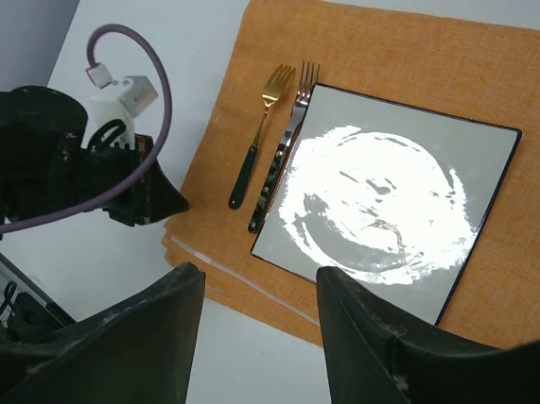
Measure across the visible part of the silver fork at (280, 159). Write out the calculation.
Real size ≈ 21.5 cm
Edges: (256, 231), (313, 63)
Size in pixels = √((313 - 256)² + (231 - 63)²) = 177 px
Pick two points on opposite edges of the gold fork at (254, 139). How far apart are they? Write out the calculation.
Real size ≈ 18.6 cm
Edges: (228, 203), (285, 65)
Size in pixels = √((285 - 228)² + (203 - 65)²) = 149 px
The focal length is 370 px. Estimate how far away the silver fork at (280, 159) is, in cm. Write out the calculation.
Distance = focal length × real size / size in pixels = 370 × 21.5 / 177 = 44.9 cm
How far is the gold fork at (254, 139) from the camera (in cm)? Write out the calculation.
Distance = focal length × real size / size in pixels = 370 × 18.6 / 149 = 46.2 cm
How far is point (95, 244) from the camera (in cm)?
58.6
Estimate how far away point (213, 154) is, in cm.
49.4
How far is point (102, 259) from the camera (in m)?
0.577
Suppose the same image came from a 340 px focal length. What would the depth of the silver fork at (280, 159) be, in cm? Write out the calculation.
Distance = focal length × real size / size in pixels = 340 × 21.5 / 177 = 41.3 cm
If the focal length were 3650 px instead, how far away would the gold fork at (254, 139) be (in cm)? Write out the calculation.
Distance = focal length × real size / size in pixels = 3650 × 18.6 / 149 = 455.6 cm
